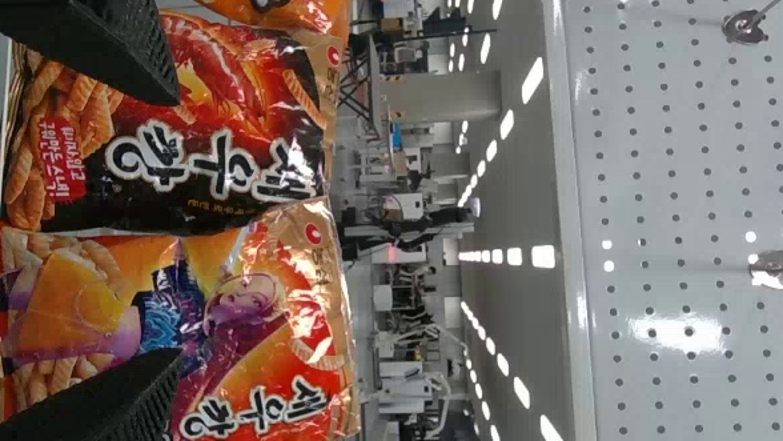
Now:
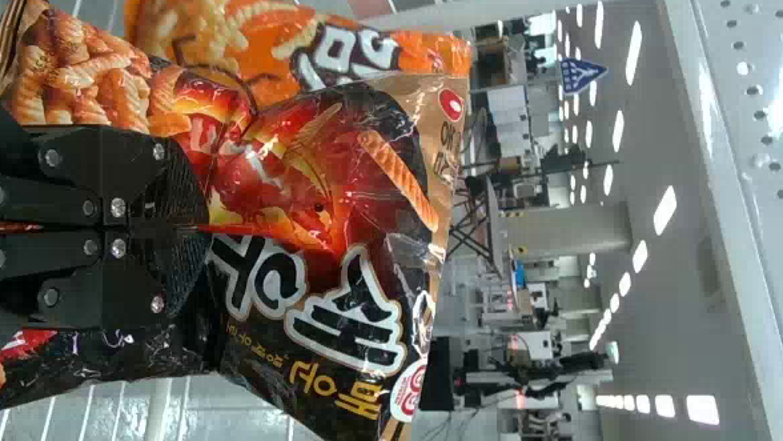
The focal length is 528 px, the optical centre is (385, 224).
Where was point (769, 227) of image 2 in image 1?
[576, 27]
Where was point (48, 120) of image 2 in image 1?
out of view
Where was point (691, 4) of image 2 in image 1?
out of view
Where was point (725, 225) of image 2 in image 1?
[549, 25]
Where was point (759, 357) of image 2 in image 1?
[557, 113]
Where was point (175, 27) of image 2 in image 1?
out of view
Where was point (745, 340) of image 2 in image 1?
[551, 103]
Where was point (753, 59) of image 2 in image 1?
out of view
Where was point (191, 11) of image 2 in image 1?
out of view
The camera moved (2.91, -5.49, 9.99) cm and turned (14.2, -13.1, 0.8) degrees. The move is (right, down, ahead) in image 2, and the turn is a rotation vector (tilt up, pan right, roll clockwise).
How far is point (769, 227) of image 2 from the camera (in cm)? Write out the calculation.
In image 1: (576, 27)
Lens distortion: small
With the camera's turn undone = (576, 27) rotated by (-14.2, 13.1, -0.8) degrees = (708, 149)
Shift in y = 149 − 227 = -78 px
Pixels from centre = 149 − 224 = -75 px
Depth = (focal length × move down − pixels from centre × move ahead) ÷ shift = (528 × (-5.49) − (-75) × 9.99) ÷ (-78) = (-2898.72 − (-749.25)) ÷ (-78) = -2149.47 ÷ (-78) = 27.6 cm
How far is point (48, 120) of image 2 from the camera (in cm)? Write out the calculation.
In image 1: out of view, so can't triangulate
Depth by eye ≈ 18.9 cm
